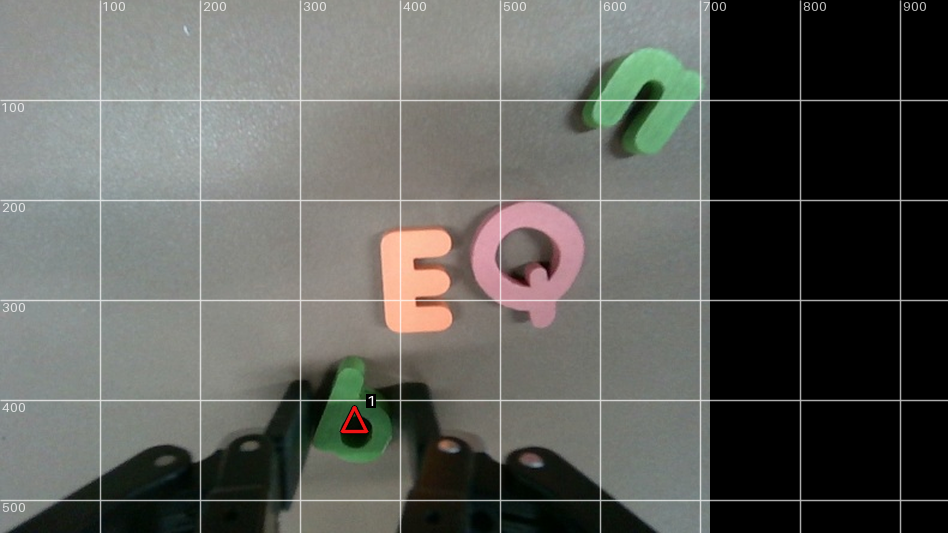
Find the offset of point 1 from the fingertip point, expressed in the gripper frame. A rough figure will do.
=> Relative to the gripper's fingertips, point 1 is positioned 1 mm to the left, 7 mm up and 10 mm back.
